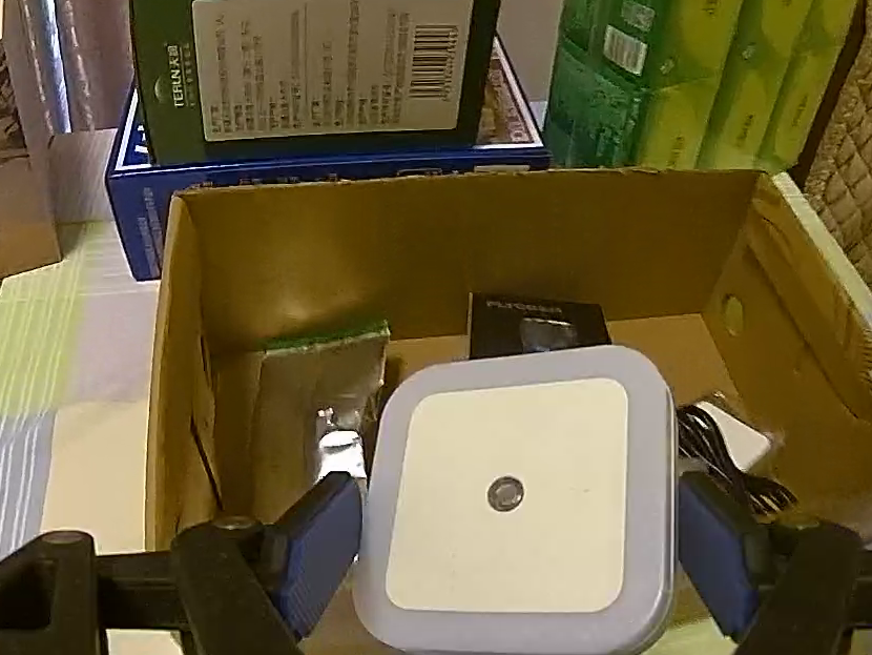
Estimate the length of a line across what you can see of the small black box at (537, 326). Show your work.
True span ≈ 8.1 cm
Opposite edges: (468, 326), (606, 326)
Span in pixels = 606 - 468 = 138 px
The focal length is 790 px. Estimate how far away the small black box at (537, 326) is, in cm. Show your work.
Distance from the camera = focal length * true span / span in pixels = 790 * 8.1 / 138 = 46.4 cm
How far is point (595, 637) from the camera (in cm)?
12.5
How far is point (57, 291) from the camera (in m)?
0.46
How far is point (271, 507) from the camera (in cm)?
39.0
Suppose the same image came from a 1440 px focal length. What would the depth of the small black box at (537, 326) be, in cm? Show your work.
Distance from the camera = focal length * true span / span in pixels = 1440 * 8.1 / 138 = 84.5 cm
